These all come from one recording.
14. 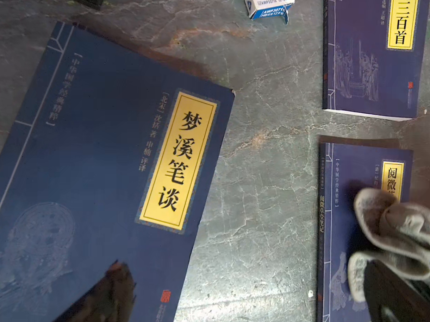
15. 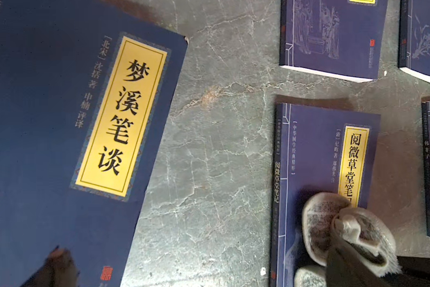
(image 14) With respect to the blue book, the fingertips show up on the right side of the frame.
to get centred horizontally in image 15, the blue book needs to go right.
